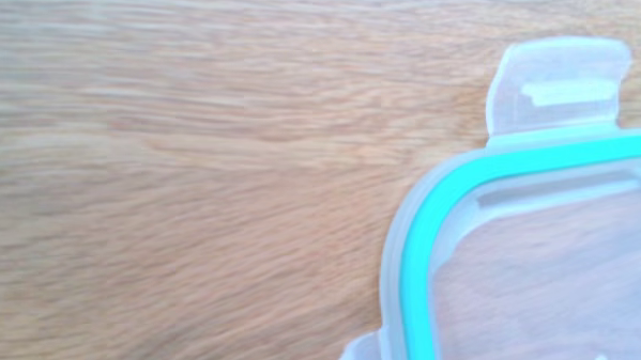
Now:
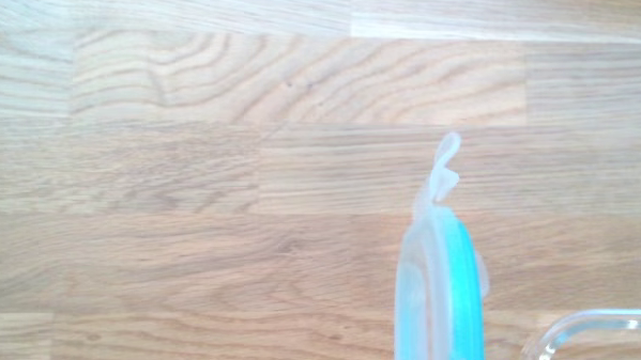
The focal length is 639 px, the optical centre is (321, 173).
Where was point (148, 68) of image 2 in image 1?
out of view
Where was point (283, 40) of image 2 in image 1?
out of view
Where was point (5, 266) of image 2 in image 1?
[328, 281]
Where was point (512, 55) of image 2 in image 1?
out of view
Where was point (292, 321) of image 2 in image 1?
out of view
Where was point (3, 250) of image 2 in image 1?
[319, 247]
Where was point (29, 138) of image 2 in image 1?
[332, 10]
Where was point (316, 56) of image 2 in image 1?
out of view
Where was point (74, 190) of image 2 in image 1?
[421, 119]
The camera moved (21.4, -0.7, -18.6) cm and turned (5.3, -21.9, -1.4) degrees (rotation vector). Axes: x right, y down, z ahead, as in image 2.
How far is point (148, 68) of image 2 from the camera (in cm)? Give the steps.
In image 1: out of view, so can't triangulate
Depth by eye ≈ 34.7 cm
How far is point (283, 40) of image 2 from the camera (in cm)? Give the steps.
In image 1: out of view, so can't triangulate
Depth by eye ≈ 35.7 cm
